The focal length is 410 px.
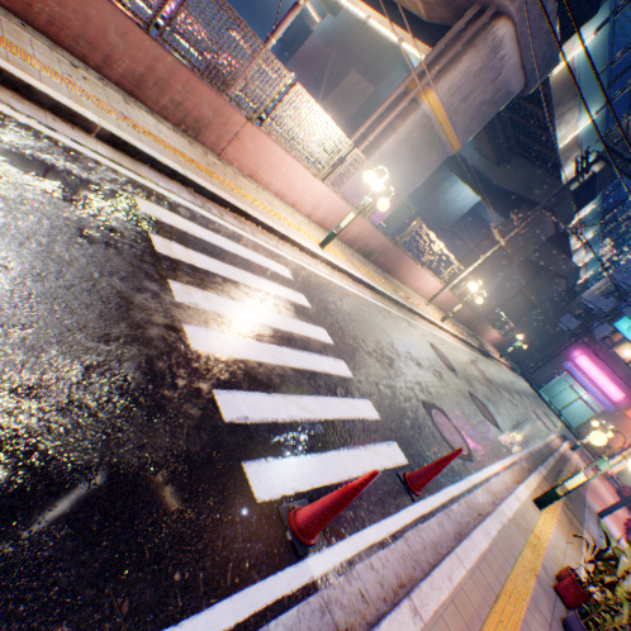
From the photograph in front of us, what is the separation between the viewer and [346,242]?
13079 mm

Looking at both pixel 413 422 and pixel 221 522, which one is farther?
pixel 413 422

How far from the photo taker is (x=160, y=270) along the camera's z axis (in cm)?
446

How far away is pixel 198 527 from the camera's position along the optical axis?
2.69 metres

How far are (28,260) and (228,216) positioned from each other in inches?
173

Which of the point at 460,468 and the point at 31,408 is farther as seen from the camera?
the point at 460,468

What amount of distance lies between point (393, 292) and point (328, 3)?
26.0 m

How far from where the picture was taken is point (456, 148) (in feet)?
47.9

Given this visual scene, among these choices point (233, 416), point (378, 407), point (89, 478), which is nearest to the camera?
point (89, 478)

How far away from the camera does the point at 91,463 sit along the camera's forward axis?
8.12 feet

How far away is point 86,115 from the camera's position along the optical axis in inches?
208

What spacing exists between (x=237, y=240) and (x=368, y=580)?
17.0ft

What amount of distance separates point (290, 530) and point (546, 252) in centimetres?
3758

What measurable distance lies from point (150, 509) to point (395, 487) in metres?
3.31

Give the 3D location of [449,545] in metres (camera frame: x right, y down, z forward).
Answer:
(1.63, 2.79, 4.94)

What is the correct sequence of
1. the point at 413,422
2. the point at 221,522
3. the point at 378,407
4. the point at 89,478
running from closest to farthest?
the point at 89,478
the point at 221,522
the point at 378,407
the point at 413,422

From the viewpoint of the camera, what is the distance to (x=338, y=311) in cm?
837

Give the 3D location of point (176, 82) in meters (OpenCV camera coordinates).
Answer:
(-2.47, -4.16, 7.24)

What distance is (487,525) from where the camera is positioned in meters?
5.74

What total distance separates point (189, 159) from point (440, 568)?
7.06 m

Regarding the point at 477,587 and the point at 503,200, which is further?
the point at 503,200

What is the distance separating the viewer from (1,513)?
6.55 ft

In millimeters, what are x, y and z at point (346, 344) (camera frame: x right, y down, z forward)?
(568, 507, 7308)
